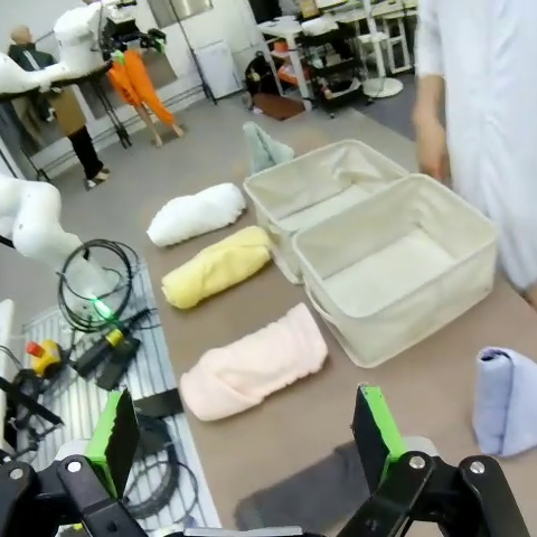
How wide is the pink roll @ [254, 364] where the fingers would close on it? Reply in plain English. I'd say 99 mm.
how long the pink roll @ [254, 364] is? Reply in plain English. About 236 mm.
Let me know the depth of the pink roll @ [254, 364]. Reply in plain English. About 599 mm.
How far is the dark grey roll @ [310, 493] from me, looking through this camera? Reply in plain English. Around 443 mm.
